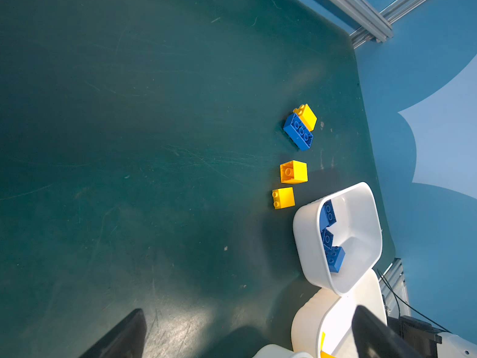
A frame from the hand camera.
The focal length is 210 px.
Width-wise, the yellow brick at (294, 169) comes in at 5 cm.
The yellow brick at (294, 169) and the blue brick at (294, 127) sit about 8 cm from each other.
